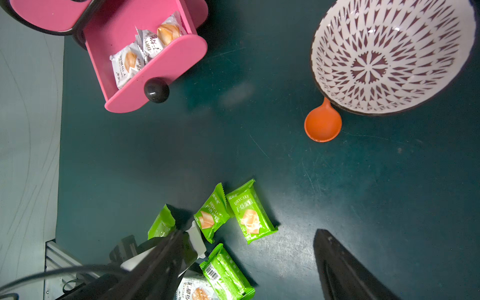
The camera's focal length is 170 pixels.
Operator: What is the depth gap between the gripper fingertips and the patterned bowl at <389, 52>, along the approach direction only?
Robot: 140 millimetres
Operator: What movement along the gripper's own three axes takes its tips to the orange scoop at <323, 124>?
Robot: 98 millimetres to the right / 16 millimetres up / 140 millimetres forward
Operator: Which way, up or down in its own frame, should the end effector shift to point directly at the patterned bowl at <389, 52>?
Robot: up
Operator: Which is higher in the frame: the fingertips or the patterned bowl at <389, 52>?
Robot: the patterned bowl at <389, 52>
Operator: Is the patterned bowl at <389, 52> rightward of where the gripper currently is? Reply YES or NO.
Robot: YES
